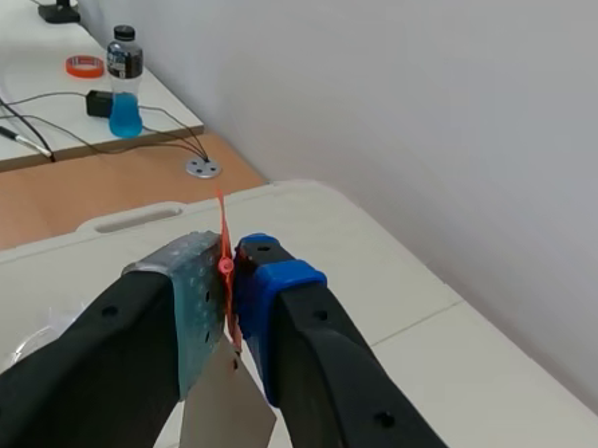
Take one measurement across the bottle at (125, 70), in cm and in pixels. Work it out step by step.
True size ≈ 22.6 cm
Opposite edges: (125, 26), (125, 137)
Size in pixels = 137 − 26 = 111 px
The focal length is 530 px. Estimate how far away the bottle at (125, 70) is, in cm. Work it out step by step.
Distance from the camera = focal length × true size / size in pixels = 530 × 22.6 / 111 = 107.9 cm
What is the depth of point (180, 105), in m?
1.248
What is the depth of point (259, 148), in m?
1.080
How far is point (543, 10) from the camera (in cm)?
56.9
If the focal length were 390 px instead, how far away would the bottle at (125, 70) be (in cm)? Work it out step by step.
Distance from the camera = focal length × true size / size in pixels = 390 × 22.6 / 111 = 79.4 cm
